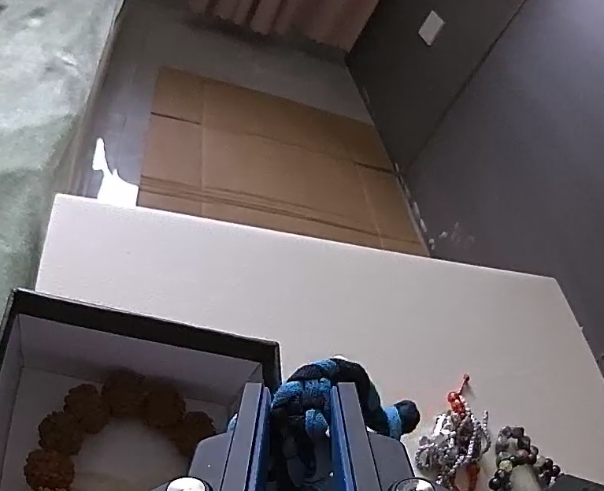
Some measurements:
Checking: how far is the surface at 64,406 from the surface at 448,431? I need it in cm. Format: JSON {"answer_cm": 20.1}
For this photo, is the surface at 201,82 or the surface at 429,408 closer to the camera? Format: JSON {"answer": "surface at 429,408"}
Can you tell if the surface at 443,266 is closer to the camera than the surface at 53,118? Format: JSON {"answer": false}
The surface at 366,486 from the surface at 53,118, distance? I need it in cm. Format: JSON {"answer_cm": 33.0}
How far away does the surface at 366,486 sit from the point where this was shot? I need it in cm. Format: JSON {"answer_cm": 7.4}
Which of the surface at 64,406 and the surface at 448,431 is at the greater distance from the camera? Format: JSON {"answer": "surface at 448,431"}
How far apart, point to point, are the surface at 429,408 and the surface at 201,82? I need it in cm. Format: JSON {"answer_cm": 115.5}
